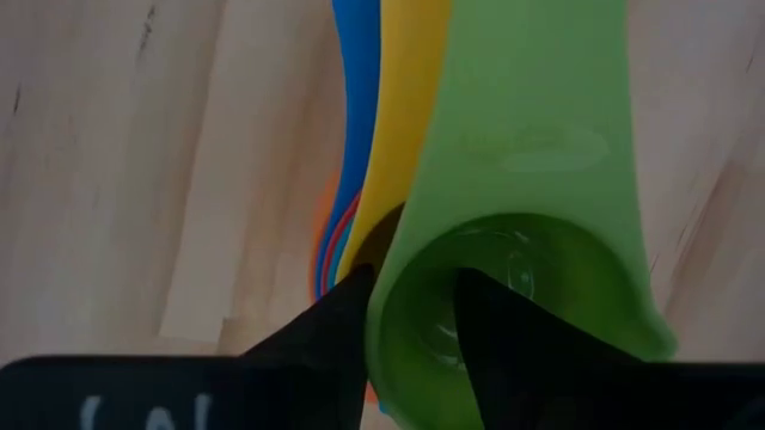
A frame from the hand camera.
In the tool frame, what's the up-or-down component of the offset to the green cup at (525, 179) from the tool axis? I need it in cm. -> About 3.6 centimetres up.
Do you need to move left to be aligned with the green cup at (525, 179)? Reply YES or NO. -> NO
